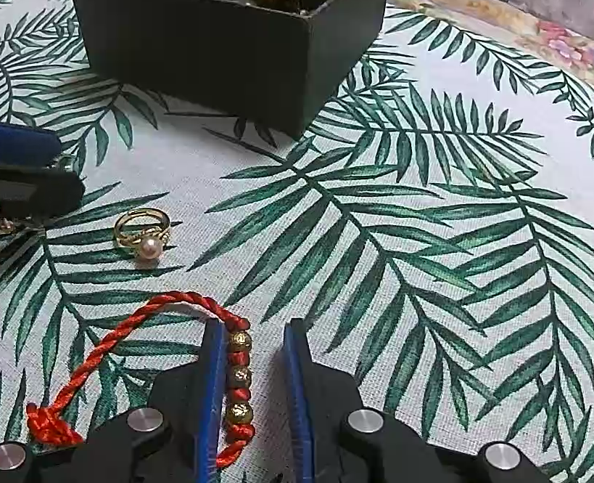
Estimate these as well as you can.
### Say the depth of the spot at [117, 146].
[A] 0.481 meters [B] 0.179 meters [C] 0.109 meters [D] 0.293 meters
B

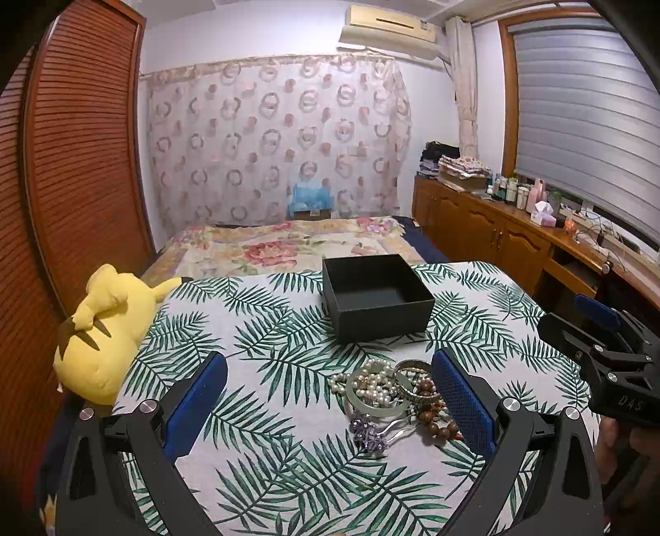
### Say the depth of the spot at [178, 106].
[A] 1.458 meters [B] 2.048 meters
A

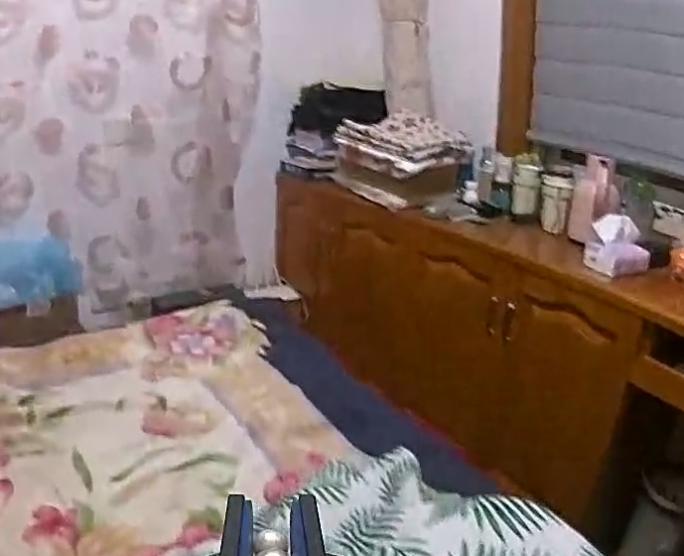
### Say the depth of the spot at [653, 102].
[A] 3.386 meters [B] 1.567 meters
B

